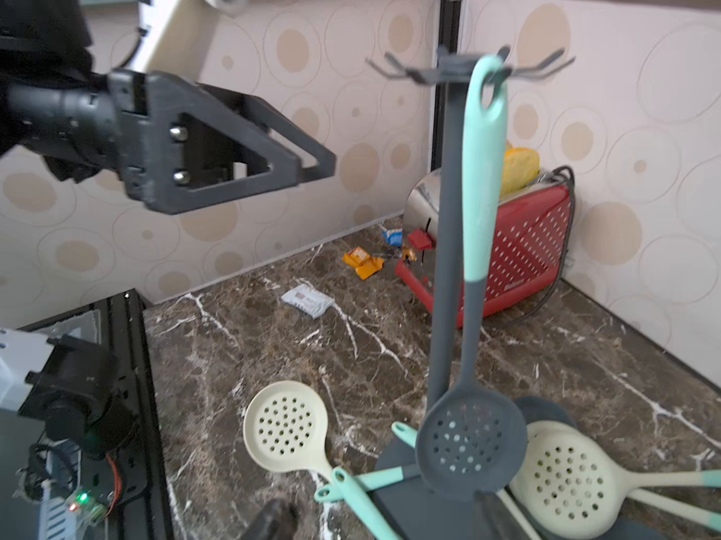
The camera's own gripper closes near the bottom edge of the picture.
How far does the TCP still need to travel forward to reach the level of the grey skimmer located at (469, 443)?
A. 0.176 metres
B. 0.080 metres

A

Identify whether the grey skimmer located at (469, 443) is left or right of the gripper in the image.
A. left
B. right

B

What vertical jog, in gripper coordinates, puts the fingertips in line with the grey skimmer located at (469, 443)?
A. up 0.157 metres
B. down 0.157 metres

B

